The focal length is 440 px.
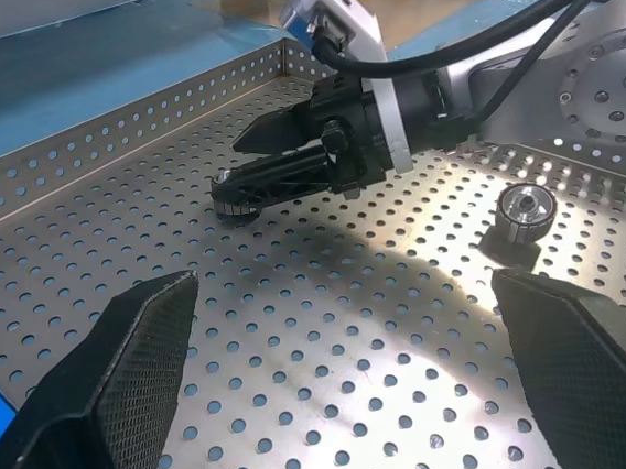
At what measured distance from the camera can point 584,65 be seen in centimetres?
19.4

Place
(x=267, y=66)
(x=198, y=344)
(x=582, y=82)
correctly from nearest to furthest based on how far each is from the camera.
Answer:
(x=582, y=82)
(x=198, y=344)
(x=267, y=66)

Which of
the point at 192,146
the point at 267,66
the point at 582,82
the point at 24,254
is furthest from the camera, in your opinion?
the point at 267,66

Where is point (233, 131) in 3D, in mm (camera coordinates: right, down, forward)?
(-74, -95, 404)

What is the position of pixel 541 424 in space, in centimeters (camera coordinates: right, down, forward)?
(4.4, 3.7, 8.4)

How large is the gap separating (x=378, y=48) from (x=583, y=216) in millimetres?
204

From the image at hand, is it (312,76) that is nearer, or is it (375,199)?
(375,199)

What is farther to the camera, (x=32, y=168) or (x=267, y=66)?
(x=267, y=66)

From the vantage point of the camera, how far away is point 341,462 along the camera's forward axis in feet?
0.605

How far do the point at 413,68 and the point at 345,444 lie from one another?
0.545 feet

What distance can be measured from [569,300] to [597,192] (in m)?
0.319

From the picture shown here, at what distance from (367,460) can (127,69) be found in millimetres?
505

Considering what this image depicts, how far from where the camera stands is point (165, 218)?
1.008ft

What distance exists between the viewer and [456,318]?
0.243 meters

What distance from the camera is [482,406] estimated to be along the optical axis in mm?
204

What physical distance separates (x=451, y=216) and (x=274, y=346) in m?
0.164

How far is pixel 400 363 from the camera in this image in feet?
0.724

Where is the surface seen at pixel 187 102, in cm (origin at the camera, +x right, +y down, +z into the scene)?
(-11.7, -12.3, 40.6)

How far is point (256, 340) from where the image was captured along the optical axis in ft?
0.753

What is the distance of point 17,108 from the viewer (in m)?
0.434

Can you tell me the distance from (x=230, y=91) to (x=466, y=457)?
38.8 centimetres

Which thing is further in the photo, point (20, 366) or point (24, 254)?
point (24, 254)

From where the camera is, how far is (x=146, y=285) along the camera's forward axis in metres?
0.086
